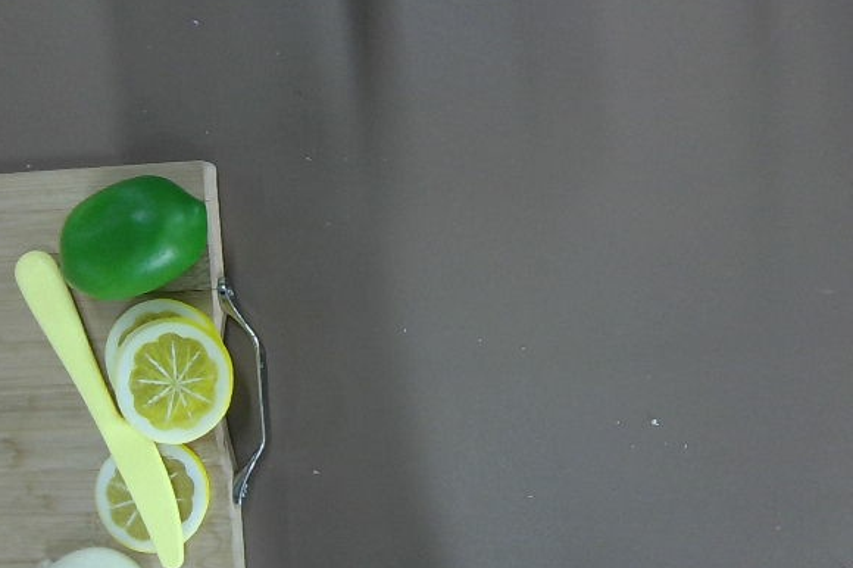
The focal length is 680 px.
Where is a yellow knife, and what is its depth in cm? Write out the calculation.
Pixel: (46, 293)
Endpoints: (28, 252), (183, 553)
Apparent span = √((183 − 28)² + (553 − 252)²) = 339 px
Physical span ≈ 16.8 cm
Distance = focal length × physical span / apparent span = 680 × 16.8 / 339 = 33.7 cm
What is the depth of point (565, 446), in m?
0.350
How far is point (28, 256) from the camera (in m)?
0.338
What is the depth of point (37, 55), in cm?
35.7
